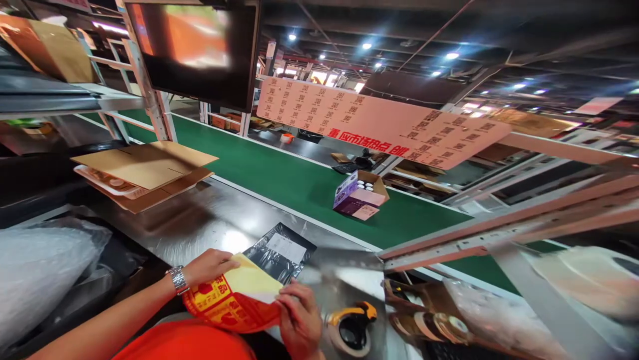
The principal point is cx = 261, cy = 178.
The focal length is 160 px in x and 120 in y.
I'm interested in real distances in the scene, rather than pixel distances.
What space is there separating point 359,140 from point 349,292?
0.758 metres

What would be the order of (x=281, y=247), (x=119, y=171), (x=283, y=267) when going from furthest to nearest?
(x=119, y=171)
(x=281, y=247)
(x=283, y=267)

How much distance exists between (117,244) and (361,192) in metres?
1.326

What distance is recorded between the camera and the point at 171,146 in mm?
941

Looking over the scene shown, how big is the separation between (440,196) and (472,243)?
150.1 cm

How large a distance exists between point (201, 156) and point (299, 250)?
0.745 meters

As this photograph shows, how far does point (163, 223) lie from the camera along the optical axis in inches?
35.83

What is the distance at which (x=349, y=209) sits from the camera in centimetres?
100.7

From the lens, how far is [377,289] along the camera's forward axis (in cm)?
66.8

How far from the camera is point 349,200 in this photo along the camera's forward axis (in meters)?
0.965

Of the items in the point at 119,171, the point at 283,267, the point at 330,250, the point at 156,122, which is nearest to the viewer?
the point at 283,267

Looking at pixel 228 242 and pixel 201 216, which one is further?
pixel 201 216

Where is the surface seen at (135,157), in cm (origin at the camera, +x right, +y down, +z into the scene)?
(-61.8, -13.5, 76.9)

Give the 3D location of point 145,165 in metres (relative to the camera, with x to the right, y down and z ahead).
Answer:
(-0.533, -0.078, 0.719)

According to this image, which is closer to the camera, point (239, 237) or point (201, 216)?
point (239, 237)

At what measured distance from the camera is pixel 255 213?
0.915 m

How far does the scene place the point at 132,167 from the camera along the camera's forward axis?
2.303ft

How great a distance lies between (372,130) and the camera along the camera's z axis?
44.2cm

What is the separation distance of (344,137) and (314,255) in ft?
2.309

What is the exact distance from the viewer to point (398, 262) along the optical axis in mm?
725

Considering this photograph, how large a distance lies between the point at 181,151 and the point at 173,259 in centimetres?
69.4

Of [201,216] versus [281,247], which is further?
[201,216]

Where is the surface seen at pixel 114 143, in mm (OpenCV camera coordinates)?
(-1125, -348, 1197)
